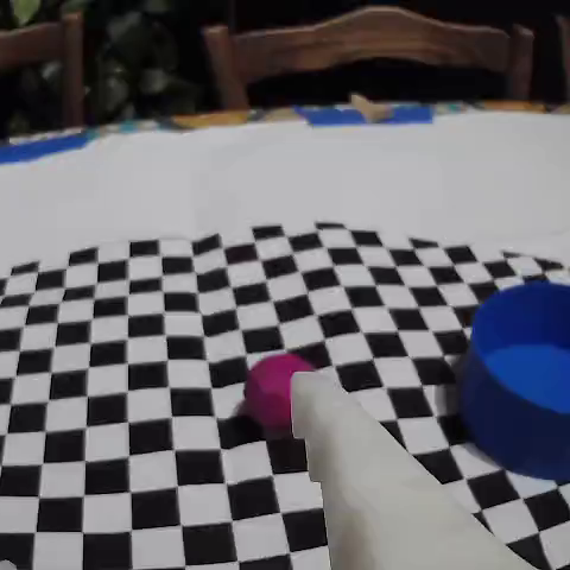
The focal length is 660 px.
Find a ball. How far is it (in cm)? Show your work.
Pixel: (267, 382)
Edge pixels: (260, 425), (288, 353)
Size in pixels = sqrt((288 - 260)**2 + (425 - 353)**2) = 77 px
Actual size ~ 3.3 cm
Distance from the camera = focal length * actual size / size in pixels = 660 * 3.3 / 77 = 28.3 cm
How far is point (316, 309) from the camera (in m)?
0.349
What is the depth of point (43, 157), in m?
0.554
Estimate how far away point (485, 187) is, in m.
0.478
